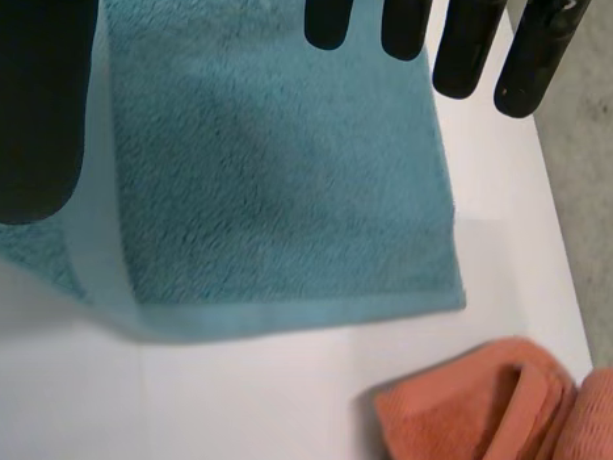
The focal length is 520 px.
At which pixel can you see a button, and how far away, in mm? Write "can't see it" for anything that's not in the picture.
can't see it
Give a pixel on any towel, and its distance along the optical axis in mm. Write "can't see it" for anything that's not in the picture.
x=260, y=174, 255 millimetres
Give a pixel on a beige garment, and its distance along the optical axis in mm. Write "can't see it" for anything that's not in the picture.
can't see it
